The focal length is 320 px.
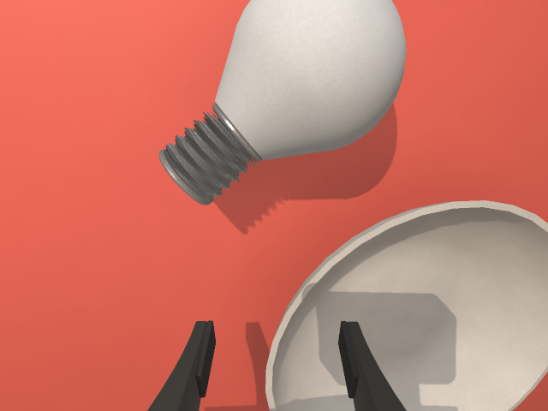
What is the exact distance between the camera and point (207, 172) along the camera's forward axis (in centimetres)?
10.4

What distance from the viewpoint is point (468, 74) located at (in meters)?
0.150

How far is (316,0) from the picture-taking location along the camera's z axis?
0.266 feet

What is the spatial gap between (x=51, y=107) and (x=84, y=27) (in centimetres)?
3.2

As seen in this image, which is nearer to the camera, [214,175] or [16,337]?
[214,175]

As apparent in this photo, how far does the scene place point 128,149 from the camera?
0.134 meters

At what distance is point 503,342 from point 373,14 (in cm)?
20.3

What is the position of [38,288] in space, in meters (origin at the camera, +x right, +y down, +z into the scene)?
(-0.108, 0.038, 0.147)

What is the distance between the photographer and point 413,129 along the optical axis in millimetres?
154

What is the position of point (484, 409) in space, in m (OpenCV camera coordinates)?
(0.125, 0.122, 0.192)

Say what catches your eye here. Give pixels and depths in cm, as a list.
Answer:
- bowl [424, 312]: 19.2 cm
- bulb [293, 88]: 8.7 cm

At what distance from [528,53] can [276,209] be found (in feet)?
0.458

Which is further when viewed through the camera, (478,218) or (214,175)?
(478,218)

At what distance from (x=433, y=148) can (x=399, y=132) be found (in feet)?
0.071

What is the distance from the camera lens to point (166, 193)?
143mm

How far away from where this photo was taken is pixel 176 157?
0.334ft

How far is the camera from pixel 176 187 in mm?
143

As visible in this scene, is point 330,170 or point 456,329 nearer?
point 330,170
